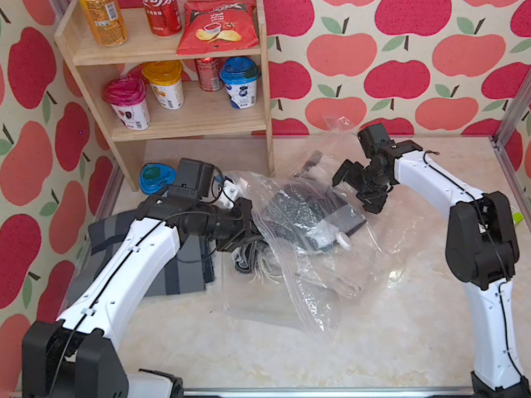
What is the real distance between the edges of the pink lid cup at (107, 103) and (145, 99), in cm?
8.4
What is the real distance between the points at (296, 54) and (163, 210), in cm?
63.4
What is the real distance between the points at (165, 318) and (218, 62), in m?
0.619
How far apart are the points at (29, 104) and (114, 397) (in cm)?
65.0
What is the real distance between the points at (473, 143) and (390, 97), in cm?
30.6
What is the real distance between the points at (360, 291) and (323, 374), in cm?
18.4
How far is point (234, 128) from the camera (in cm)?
97.4
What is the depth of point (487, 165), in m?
1.166
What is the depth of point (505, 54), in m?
1.046
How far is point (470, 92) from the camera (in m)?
1.149
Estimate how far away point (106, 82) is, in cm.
90.4
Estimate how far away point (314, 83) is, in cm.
112.2
